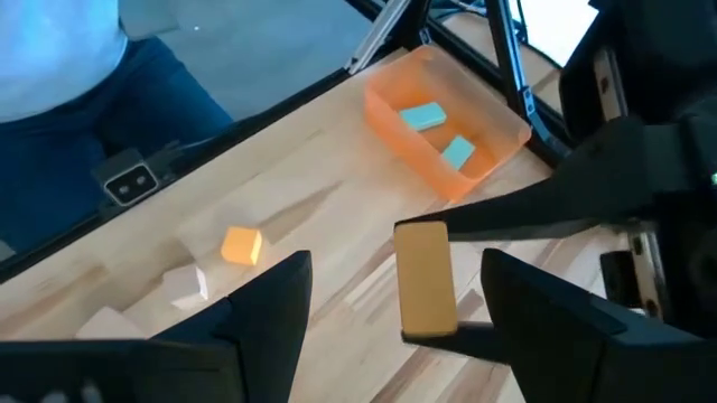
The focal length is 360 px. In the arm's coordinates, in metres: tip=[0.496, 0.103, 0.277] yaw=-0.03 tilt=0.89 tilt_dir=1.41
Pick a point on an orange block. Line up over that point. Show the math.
Orange block: at (242, 240)
Spot straight below the gripper: (395, 271)
Gap right in the image ~ -0.093 m
Gap up in the image ~ 0.108 m
Image right, in the arm's axes = (cos(yaw), sin(yaw)) = (cos(-0.03), sin(-0.03)) = (1.000, -0.030)
Image up, in the arm's axes = (-sin(yaw), cos(yaw)) = (0.030, 1.000)
Move = gap right * image right + gap up * image up = -0.093 * (1.000, -0.030) + 0.108 * (0.030, 1.000) = (-0.090, 0.111) m
Goal = tip + move = (0.496, 0.103) + (-0.090, 0.111) = (0.406, 0.214) m
Distance to move = sqrt((-0.090)**2 + 0.111**2) = 0.143 m
Lined up before the move (within 0.02 m)? 0.143 >= 0.02, so no
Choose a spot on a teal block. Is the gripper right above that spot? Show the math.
Teal block: at (424, 116)
Spot straight below the gripper: (395, 271)
Gap right in the image ~ 0.110 m
Gap up in the image ~ 0.307 m
Image right, in the arm's axes = (cos(yaw), sin(yaw)) = (cos(-0.03), sin(-0.03)) = (1.000, -0.030)
Image up, in the arm's axes = (-sin(yaw), cos(yaw)) = (0.030, 1.000)
Move = gap right * image right + gap up * image up = 0.110 * (1.000, -0.030) + 0.307 * (0.030, 1.000) = (0.119, 0.304) m
Goal = tip + move = (0.496, 0.103) + (0.119, 0.304) = (0.615, 0.407) m
Distance to move = sqrt(0.119**2 + 0.304**2) = 0.326 m
Lined up (within 0.02 m)? 0.326 >= 0.02, so no
